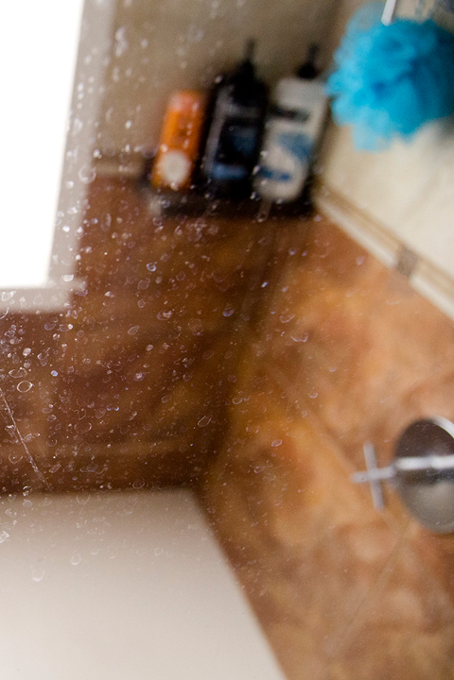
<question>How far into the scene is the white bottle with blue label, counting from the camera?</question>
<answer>Approximately 1.34 m.</answer>
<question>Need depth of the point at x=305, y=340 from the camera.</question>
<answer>1.40 m from the camera.</answer>
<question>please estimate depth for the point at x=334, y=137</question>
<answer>Somewhere near 1.32 m.</answer>
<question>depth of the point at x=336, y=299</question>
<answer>1.34 m, roughly.</answer>
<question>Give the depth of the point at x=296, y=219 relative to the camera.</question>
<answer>Around 1.37 m.</answer>
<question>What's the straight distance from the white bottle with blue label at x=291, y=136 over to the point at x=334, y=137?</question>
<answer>Roughly 0.06 m in a straight line.</answer>
